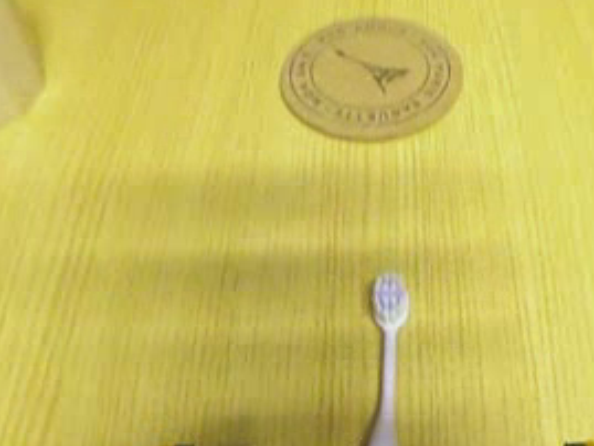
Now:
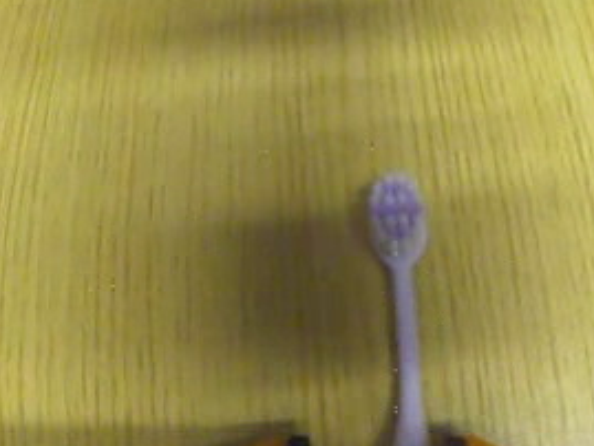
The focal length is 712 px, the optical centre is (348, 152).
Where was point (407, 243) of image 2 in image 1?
[394, 314]
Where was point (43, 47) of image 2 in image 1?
[167, 179]
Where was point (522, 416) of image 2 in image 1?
[454, 429]
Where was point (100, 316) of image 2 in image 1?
[194, 350]
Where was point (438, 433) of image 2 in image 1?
[400, 435]
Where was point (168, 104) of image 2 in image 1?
[251, 225]
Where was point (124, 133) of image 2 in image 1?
[220, 240]
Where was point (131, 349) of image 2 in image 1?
[212, 371]
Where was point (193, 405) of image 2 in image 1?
[247, 406]
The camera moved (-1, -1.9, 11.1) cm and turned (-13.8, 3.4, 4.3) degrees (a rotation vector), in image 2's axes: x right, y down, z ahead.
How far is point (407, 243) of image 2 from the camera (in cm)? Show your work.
Match in image 1: (394, 314)
Lens distortion: too large to triangulate
Depth ≈ 17.1 cm
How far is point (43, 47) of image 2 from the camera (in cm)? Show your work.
Match in image 1: (167, 179)
Lens distortion: too large to triangulate
Depth ≈ 20.5 cm
